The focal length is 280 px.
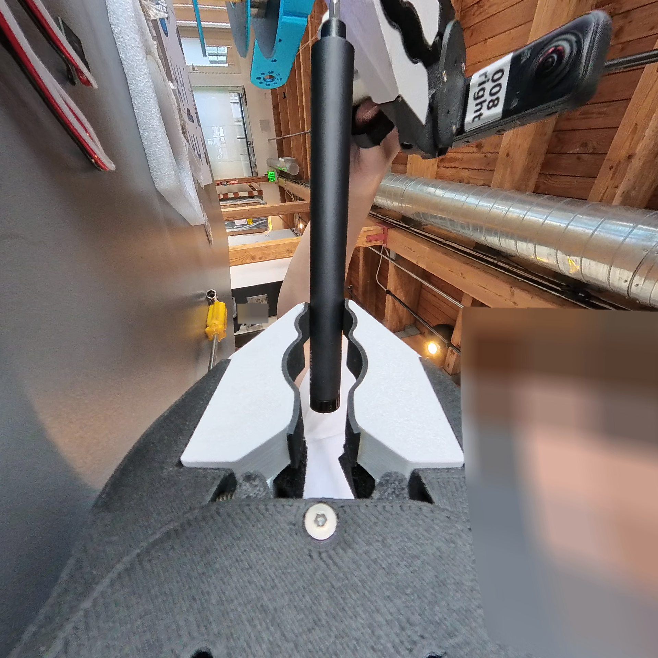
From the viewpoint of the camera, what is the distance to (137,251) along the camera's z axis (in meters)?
0.126

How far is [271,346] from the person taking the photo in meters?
0.101

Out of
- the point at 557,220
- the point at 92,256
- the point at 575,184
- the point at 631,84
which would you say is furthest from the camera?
the point at 575,184

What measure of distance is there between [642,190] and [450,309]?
187.7 centimetres

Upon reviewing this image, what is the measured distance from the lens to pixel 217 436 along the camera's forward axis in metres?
0.069

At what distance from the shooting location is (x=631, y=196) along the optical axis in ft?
4.892

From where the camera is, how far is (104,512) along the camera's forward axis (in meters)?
0.055

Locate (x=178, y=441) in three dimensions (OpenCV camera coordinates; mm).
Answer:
(-37, 28, 68)

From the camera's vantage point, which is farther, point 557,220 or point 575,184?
point 575,184

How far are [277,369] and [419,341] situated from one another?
156.34 inches

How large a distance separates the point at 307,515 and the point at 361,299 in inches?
194.07

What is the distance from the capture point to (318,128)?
111 millimetres

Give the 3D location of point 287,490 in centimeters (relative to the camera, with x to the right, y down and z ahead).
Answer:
(-2.9, 11.5, 19.6)

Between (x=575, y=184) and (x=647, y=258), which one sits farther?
(x=575, y=184)

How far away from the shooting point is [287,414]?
7.5 centimetres

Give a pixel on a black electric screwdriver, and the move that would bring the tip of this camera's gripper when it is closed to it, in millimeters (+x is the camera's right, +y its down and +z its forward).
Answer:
[329, 213], offset (1, -35, -35)

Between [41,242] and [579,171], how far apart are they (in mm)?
2677

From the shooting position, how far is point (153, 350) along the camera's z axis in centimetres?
12.0
